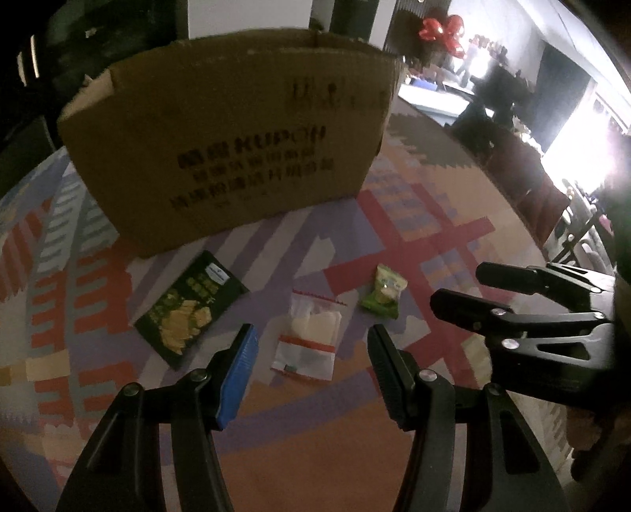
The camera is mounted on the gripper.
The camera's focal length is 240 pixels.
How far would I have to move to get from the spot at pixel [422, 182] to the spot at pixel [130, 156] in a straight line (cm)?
31.5 cm
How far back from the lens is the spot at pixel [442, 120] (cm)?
209.0 cm
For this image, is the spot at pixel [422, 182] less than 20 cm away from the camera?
No
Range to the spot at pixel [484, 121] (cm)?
41.0 cm
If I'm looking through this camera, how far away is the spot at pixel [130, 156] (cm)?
10.0 cm
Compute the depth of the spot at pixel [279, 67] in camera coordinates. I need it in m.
0.097 m
